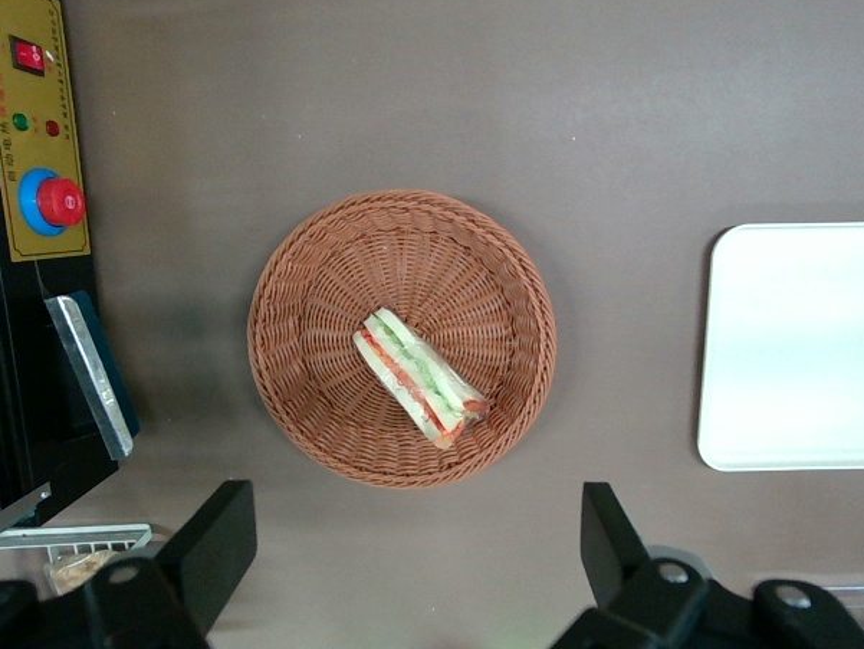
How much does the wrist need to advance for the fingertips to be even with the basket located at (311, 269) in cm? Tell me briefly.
Approx. 39.8 cm.
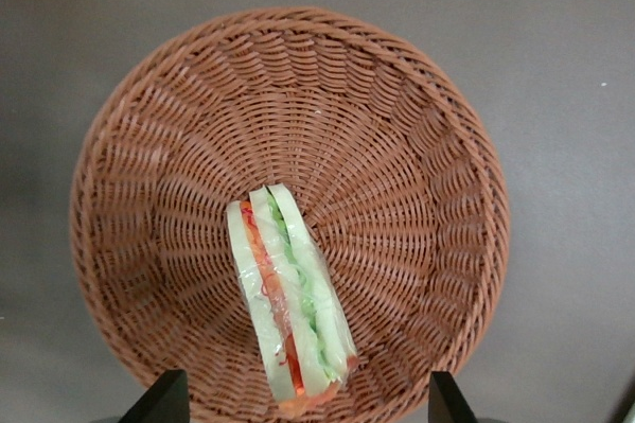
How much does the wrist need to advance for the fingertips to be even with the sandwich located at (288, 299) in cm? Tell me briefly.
Approx. 7.8 cm.
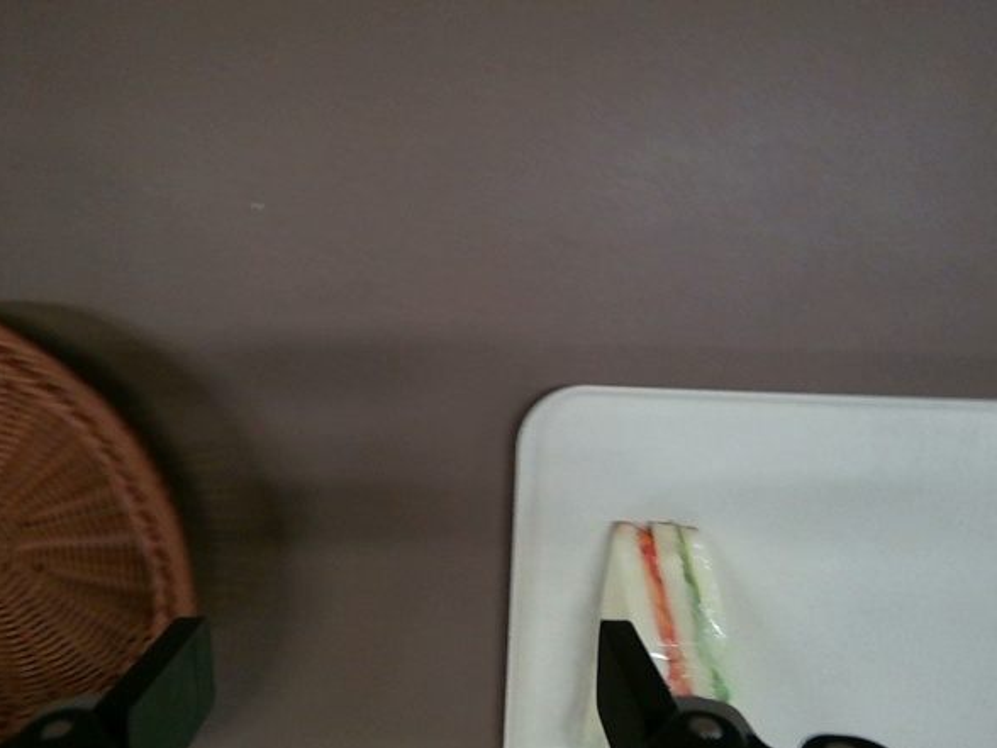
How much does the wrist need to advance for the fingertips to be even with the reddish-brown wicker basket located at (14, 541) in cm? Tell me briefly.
Approx. 20.1 cm.
